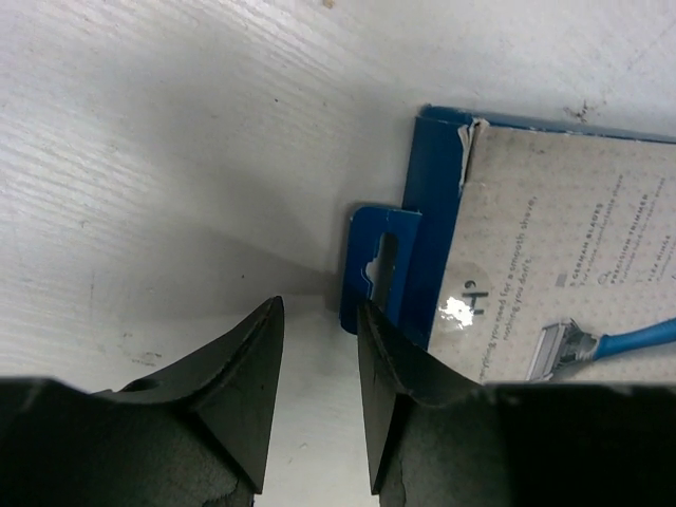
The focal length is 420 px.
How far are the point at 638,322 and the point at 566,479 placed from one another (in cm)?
17.7

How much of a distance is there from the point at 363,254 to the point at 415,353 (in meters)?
0.055

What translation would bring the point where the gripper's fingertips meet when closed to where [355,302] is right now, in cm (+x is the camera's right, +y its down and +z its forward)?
(1.2, -0.1, 0.1)

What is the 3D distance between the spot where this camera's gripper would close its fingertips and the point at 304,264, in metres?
0.016

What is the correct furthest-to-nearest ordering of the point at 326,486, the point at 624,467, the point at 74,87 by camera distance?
the point at 326,486
the point at 74,87
the point at 624,467

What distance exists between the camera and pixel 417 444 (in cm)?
5.0

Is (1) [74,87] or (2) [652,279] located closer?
(1) [74,87]

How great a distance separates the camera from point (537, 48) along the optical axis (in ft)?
0.476

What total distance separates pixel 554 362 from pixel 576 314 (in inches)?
0.85

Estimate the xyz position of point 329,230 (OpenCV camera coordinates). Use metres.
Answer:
(-0.002, -0.010, 0.150)

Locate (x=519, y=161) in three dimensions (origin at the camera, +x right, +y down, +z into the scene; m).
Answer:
(0.053, -0.028, 0.120)

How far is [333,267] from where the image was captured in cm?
15.7

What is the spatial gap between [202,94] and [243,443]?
0.095 metres

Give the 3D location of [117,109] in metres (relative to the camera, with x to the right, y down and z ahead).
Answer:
(-0.061, -0.042, 0.116)

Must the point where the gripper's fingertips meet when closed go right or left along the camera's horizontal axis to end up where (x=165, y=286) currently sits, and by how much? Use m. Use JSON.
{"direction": "left", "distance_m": 0.053}

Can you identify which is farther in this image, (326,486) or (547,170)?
(326,486)

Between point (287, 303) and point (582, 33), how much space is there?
0.478ft

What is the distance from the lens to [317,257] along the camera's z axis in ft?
0.502

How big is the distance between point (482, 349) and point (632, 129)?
0.116m

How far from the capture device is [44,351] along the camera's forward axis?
5.41 inches

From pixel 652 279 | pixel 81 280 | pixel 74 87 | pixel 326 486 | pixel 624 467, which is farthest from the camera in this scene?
pixel 326 486

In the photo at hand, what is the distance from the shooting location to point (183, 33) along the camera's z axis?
0.113 m

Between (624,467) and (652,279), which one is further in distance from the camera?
(652,279)

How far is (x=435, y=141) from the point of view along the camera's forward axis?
127mm

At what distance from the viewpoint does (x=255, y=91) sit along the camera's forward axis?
125 millimetres

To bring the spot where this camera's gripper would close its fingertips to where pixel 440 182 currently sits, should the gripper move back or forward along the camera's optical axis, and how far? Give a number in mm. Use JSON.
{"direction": "back", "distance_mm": 24}

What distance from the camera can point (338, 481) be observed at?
207 mm
